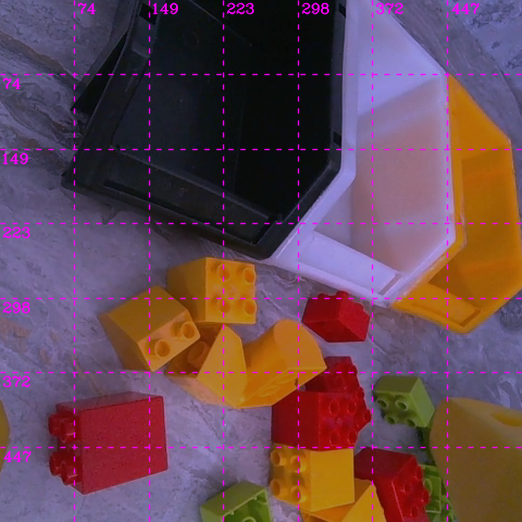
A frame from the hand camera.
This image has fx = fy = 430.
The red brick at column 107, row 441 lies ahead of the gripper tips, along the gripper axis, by 0.055 m.
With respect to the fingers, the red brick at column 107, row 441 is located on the left.
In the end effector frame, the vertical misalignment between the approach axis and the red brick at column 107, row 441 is 0.068 m down.
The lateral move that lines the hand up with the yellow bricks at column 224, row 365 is 0.003 m to the right.
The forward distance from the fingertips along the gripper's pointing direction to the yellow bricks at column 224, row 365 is 0.101 m.
